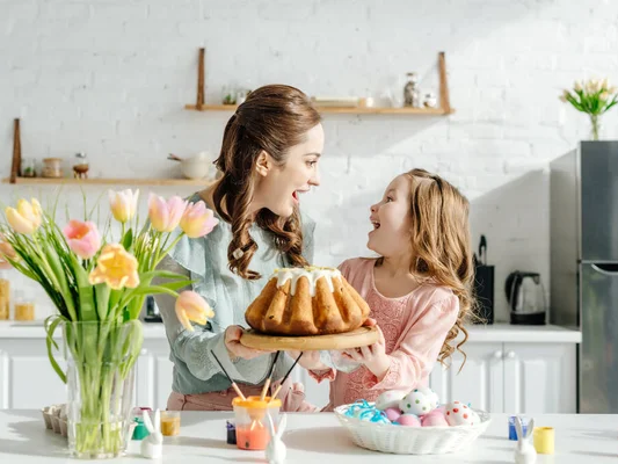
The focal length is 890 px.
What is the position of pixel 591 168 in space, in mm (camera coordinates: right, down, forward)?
(1280, -286, 4051)

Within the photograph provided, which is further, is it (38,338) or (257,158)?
(38,338)

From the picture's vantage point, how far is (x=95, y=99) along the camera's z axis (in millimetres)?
4536

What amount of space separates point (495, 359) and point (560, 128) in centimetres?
132

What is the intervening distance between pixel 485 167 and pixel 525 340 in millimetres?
1001

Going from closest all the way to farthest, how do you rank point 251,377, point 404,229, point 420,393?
1. point 420,393
2. point 251,377
3. point 404,229

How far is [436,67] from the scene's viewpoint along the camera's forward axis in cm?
460

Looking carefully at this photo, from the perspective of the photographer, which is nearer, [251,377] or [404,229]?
[251,377]

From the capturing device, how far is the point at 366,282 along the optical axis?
2.52 meters

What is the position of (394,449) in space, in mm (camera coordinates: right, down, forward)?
(162, 412, 1694)

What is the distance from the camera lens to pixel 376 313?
2409 millimetres

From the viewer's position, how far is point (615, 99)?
14.3ft

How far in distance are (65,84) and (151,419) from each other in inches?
124

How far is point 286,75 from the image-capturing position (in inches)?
179

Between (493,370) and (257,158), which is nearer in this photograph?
(257,158)

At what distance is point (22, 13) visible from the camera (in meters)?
4.52

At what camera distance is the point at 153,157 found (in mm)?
4537

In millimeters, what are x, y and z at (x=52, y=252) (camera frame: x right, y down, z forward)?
(-456, 36, 1591)

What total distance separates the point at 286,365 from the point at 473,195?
2.58m

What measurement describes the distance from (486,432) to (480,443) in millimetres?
113

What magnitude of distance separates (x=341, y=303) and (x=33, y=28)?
328 cm

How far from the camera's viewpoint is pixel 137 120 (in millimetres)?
4536

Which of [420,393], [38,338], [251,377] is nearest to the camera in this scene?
[420,393]
